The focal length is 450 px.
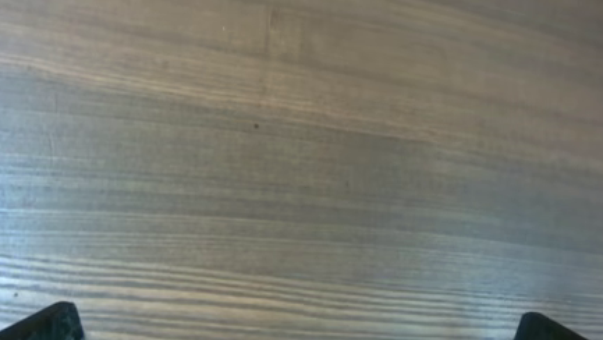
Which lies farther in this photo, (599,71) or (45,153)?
(599,71)

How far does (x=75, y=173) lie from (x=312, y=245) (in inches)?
6.52

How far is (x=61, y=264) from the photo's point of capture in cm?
27.4

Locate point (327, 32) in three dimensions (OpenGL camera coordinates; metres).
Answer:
(0.023, 0.118, -0.391)

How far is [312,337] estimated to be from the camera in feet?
0.993

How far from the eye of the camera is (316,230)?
32.8 cm

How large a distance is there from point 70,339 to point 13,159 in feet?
0.788

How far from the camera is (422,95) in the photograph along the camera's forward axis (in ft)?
1.304

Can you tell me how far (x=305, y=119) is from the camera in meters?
0.356

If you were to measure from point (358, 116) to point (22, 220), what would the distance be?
249mm

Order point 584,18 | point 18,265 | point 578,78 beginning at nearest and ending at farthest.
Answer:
point 18,265, point 578,78, point 584,18

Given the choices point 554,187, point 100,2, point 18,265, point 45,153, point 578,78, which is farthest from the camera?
point 578,78

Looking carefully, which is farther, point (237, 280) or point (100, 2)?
point (100, 2)

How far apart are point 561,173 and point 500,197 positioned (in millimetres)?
80

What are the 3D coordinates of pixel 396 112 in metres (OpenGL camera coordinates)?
(0.081, 0.049, -0.384)

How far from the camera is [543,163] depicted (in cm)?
41.3

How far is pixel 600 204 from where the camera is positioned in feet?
1.371

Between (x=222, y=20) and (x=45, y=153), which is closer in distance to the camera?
(x=45, y=153)

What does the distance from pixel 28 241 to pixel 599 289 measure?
0.442m

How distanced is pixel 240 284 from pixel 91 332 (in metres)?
0.092

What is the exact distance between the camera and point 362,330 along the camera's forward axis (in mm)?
314

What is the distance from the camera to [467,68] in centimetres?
42.4

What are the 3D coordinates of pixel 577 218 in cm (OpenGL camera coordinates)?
(24.9, -4.3, -40.3)
